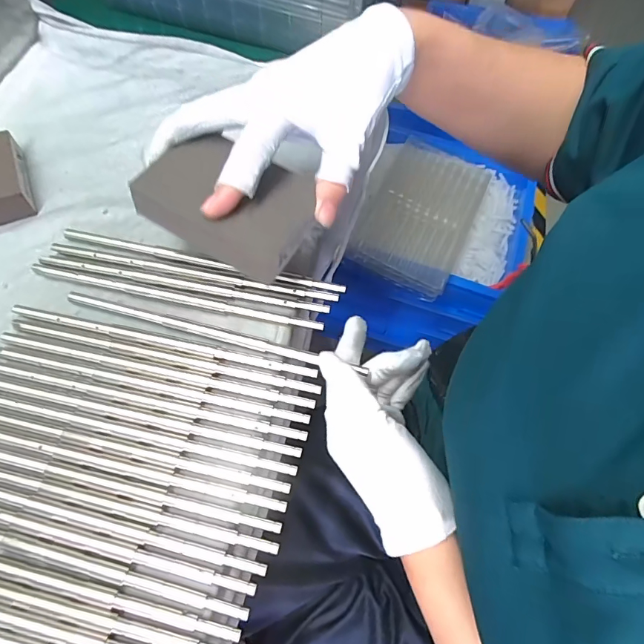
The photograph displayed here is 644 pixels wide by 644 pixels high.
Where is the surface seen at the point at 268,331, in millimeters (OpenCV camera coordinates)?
(-38, 6, 292)

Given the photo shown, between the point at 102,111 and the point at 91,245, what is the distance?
0.142 metres

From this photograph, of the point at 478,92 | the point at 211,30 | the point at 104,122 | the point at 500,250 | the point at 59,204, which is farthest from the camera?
the point at 500,250

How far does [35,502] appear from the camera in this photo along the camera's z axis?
9.45 inches

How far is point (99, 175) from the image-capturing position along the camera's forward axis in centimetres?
34.2

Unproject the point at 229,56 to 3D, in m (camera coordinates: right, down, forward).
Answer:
(-0.082, -0.235, 0.369)

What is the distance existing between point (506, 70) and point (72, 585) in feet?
1.311

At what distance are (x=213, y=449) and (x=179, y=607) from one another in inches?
3.18

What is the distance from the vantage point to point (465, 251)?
72.9 centimetres

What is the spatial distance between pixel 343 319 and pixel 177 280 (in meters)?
0.663

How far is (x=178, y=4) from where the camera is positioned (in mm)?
387

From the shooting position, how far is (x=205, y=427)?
259 mm

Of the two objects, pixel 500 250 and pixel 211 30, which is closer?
pixel 211 30

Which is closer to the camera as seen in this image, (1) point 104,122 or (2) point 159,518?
(2) point 159,518

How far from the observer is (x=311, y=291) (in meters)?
0.296

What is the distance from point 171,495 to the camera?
24.2 cm

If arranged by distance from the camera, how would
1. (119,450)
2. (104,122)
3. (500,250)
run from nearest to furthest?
(119,450) → (104,122) → (500,250)

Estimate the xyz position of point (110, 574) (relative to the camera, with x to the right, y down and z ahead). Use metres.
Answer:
(-0.115, 0.137, 0.226)

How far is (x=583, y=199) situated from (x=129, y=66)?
0.384 meters

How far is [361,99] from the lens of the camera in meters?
0.243

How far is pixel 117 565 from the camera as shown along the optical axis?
0.228m

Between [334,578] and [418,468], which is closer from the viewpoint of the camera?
[418,468]

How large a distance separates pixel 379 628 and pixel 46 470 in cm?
27.3
